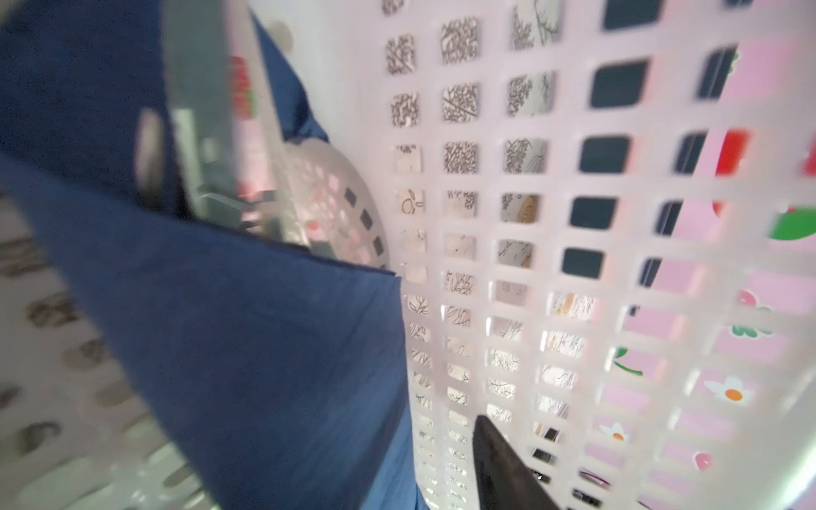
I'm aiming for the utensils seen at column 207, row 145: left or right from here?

left

